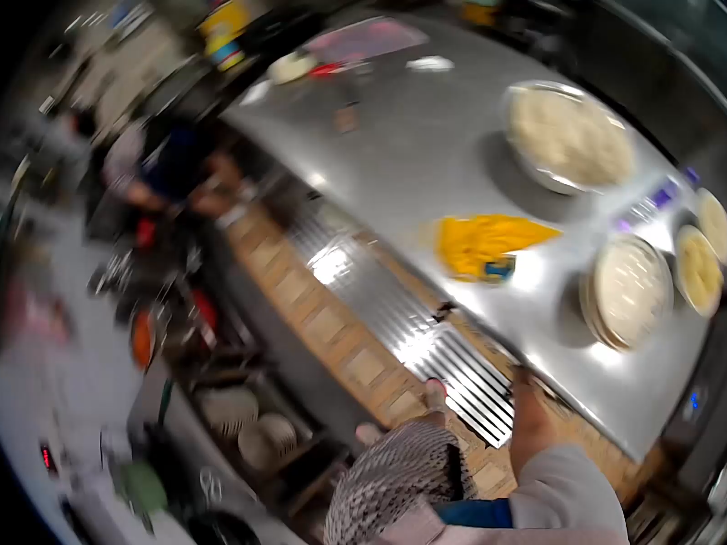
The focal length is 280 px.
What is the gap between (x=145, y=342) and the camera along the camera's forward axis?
34.56 inches

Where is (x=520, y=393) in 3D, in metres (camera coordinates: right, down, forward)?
(0.342, 0.274, 0.507)

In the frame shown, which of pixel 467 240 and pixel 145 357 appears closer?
pixel 467 240

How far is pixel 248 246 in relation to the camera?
1604mm

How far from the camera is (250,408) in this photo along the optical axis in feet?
3.68

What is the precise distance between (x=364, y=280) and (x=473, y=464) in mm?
1152

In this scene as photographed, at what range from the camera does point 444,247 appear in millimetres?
562

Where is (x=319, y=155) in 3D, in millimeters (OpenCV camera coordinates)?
(-135, -342, 764)

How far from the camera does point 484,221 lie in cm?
53.7

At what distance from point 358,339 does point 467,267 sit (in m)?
0.98

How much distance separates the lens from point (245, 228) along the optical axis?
1630mm

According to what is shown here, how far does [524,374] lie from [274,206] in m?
1.63

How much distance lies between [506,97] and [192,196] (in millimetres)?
1747

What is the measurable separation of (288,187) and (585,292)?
1.72 m

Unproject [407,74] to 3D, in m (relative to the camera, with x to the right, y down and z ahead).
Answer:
(0.123, -0.629, 0.716)

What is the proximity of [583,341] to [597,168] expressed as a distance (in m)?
0.39

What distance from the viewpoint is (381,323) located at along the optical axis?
1.39 metres

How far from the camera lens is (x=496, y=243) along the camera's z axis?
520 mm

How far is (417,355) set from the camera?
1330 millimetres
